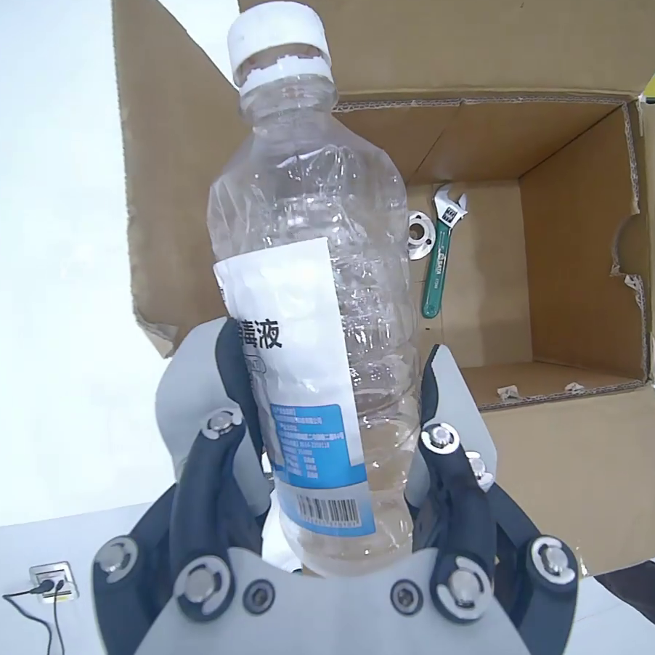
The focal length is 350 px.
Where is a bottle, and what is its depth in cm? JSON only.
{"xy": [308, 206], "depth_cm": 9.0}
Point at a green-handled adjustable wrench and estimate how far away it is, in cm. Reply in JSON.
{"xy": [451, 212], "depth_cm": 37.5}
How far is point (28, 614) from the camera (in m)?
1.005
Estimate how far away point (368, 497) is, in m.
0.112
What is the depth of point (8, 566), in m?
1.011
